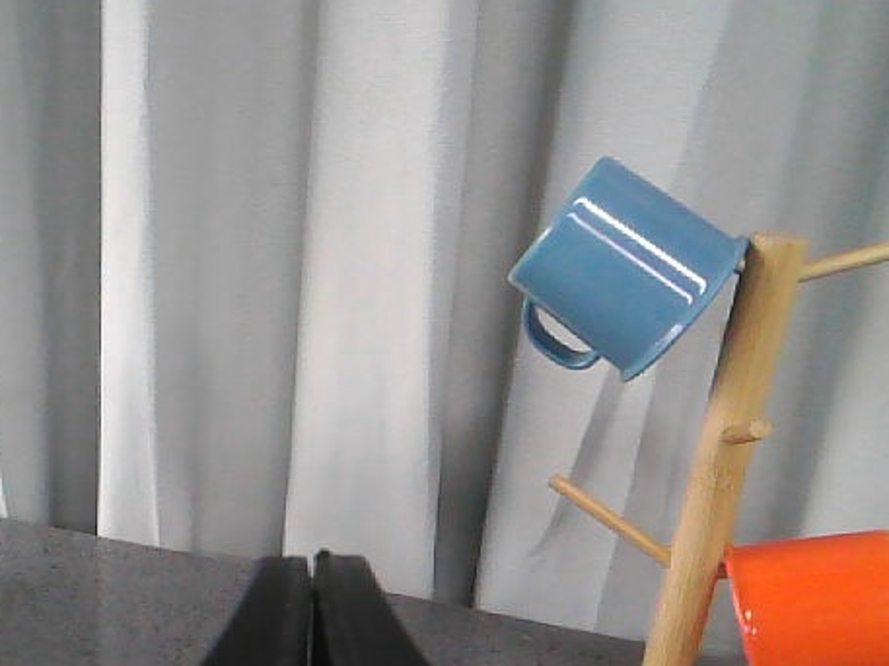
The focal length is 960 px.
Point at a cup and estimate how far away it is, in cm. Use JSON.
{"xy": [627, 265], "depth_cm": 37.2}
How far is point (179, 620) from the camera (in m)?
0.598
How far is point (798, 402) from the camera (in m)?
0.573
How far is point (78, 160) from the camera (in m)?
0.628
